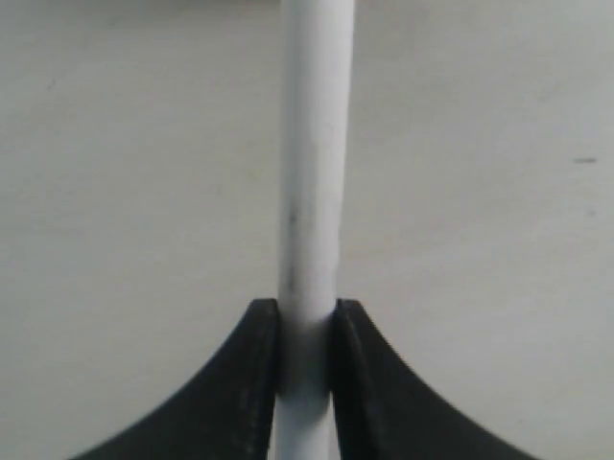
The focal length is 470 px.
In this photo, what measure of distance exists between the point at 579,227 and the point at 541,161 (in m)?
0.046

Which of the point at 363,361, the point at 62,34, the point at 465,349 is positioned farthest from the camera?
the point at 465,349

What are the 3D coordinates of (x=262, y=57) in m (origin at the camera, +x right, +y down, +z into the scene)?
(-0.024, -0.085, 0.267)

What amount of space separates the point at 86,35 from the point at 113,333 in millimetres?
171

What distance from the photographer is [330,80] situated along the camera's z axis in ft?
0.314

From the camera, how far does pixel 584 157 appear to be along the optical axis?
10.87 inches

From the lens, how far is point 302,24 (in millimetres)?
94

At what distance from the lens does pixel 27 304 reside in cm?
27.8

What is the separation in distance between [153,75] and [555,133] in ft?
0.761

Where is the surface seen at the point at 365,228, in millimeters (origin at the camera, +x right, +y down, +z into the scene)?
(35, 12, 278)

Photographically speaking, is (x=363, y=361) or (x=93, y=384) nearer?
(x=363, y=361)

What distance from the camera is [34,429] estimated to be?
0.286 m

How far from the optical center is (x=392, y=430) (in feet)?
0.215

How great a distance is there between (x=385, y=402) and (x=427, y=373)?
0.233 meters

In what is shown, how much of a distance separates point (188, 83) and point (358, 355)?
0.217m

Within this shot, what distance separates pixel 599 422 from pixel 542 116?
191 mm

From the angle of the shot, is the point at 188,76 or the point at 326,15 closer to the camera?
the point at 326,15

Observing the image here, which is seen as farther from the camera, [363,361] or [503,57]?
[503,57]

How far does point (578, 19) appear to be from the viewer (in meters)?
0.268

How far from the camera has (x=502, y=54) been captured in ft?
0.884

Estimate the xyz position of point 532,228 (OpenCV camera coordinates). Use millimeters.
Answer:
(134, 12, 280)

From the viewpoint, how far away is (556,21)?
26.8cm

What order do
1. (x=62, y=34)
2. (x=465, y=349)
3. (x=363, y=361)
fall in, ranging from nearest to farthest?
(x=363, y=361)
(x=62, y=34)
(x=465, y=349)
